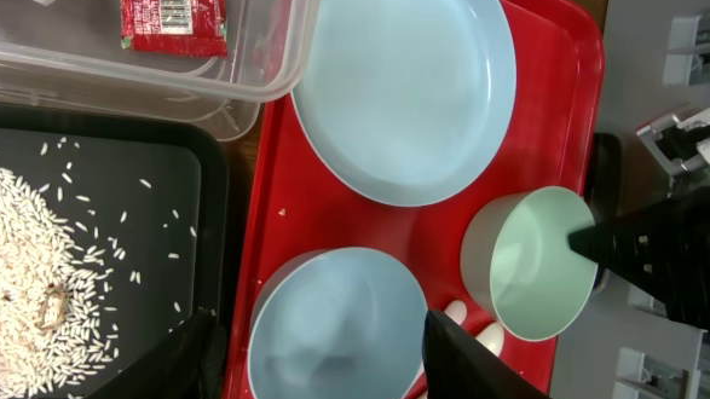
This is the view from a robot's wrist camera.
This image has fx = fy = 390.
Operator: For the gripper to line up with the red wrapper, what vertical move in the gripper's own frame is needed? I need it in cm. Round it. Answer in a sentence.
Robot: That's 7 cm up, gripper frame.
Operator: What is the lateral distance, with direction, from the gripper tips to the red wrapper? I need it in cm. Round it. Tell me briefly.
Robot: Approximately 8 cm left.
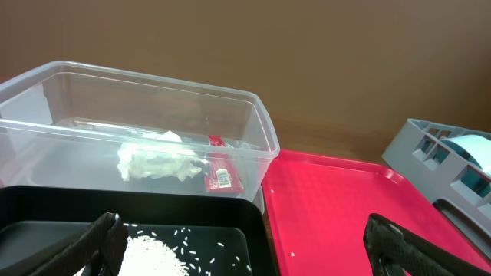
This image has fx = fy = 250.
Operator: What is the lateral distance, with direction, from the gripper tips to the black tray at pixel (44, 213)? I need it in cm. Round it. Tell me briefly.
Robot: Approximately 21 cm left.
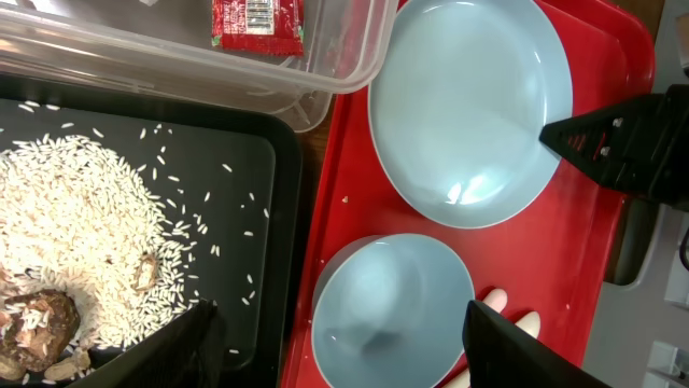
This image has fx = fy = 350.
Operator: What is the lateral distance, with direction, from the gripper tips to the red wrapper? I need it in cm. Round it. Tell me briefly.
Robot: Approximately 5 cm left.
